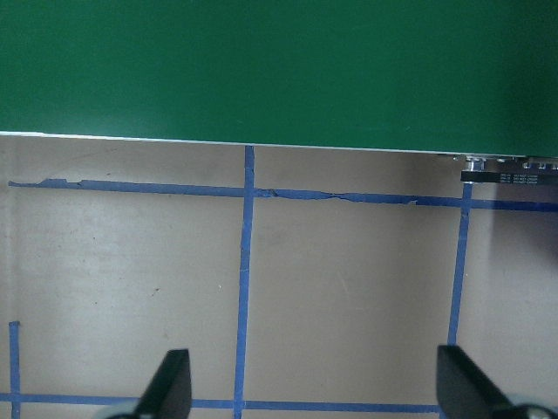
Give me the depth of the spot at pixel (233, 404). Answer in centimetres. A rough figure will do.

Approximately 45 cm.

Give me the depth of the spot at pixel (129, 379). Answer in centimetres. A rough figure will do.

Its depth is about 44 cm.

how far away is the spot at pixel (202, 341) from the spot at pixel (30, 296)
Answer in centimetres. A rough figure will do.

19 cm or so.

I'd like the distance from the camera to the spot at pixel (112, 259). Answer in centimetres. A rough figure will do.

Around 43 cm.

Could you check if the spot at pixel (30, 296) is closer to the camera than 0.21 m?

No

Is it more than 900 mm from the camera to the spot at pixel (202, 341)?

No

